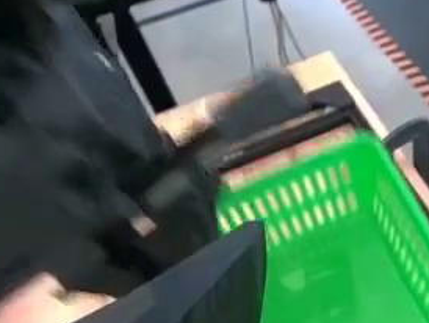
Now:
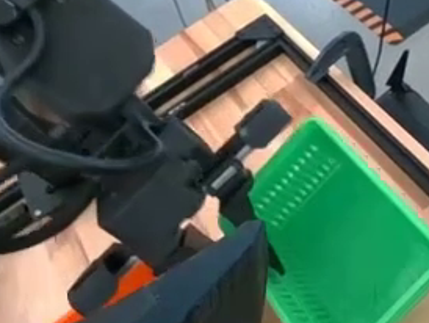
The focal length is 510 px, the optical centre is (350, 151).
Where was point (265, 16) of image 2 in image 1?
[339, 83]
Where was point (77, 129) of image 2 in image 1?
moved
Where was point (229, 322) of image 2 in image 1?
on the gripper
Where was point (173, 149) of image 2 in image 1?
moved
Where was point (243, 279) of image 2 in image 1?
on the gripper
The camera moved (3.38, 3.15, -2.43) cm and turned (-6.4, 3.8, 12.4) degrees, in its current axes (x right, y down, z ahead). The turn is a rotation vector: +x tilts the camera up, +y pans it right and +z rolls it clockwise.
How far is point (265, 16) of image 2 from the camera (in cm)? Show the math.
In image 1: (339, 83)
Lens distortion: small
Corrected for the turn = (339, 83) rotated by (6.4, -3.8, -12.4) degrees = (284, 32)
Disparity in x = 284 - 265 = 19 px
Pixels from centre = 284 - 350 = -66 px
Depth = (focal length · move right - pixels from centre · move ahead) / disparity = (510 · 3.38 - (-66) · (-2.43)) / 19 = (1723.8 - 160.38) / 19 = 1563.42 / 19 = 82.3 cm
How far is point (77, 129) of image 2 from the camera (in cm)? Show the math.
In image 1: it moved, so can't triangulate
Depth ≈ 27.1 cm
